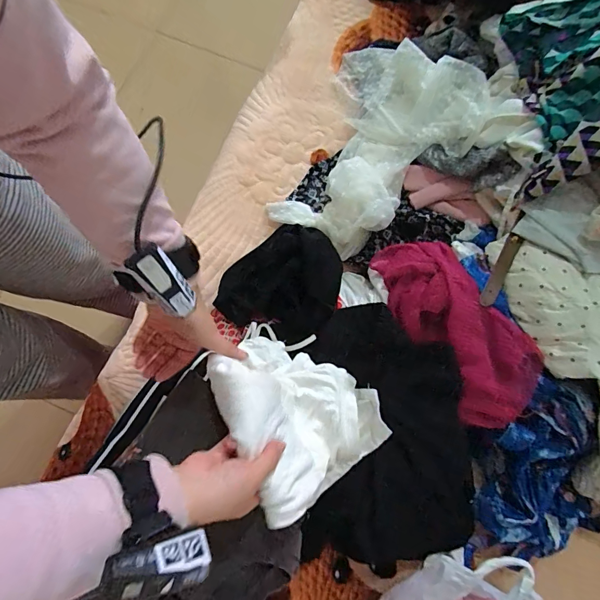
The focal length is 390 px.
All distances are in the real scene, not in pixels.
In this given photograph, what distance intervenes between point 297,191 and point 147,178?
0.348m

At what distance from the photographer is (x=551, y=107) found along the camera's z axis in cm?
51.9

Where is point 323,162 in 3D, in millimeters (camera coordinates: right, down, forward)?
(42, -242, 689)

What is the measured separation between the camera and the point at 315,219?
63.1 centimetres

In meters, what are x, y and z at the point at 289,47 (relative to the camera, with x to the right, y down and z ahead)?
(-0.020, -0.497, 0.768)

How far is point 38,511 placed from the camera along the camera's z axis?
26.3 cm

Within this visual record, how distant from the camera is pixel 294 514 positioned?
0.398 metres

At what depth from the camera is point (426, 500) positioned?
0.527m

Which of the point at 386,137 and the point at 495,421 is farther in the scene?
the point at 386,137

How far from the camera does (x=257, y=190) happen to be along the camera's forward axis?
2.243ft

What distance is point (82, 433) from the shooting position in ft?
1.933

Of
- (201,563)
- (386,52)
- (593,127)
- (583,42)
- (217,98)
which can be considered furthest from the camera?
(217,98)

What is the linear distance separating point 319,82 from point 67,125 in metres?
0.564

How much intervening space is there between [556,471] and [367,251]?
1.330ft

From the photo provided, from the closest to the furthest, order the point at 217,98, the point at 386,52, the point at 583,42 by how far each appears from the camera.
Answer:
the point at 583,42, the point at 386,52, the point at 217,98

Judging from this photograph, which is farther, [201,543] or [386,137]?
[386,137]

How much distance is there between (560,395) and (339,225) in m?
0.380

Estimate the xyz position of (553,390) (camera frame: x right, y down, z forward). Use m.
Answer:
(0.325, 0.116, 0.501)

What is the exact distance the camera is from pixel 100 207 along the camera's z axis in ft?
1.102

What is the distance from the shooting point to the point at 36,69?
9.43 inches

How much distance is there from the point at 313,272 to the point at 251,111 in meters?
0.371

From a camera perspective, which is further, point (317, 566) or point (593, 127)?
point (317, 566)

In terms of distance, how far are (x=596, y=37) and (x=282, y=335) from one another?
57.9 centimetres
